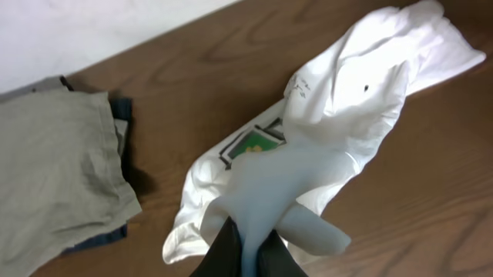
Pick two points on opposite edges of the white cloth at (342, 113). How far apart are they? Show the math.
Physical size ≈ 59.7 cm
Edges: (173, 262), (448, 20)
Size in pixels = sqrt((448 - 173)^2 + (262 - 20)^2) = 366 px
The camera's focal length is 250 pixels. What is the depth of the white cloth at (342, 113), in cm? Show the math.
Distance from the camera = focal length * physical size / size in pixels = 250 * 59.7 / 366 = 40.8 cm
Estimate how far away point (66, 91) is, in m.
0.410
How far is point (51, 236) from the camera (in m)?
0.314
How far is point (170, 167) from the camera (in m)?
0.426
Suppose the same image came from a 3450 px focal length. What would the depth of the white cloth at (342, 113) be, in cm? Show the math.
Distance from the camera = focal length * physical size / size in pixels = 3450 * 59.7 / 366 = 562.7 cm
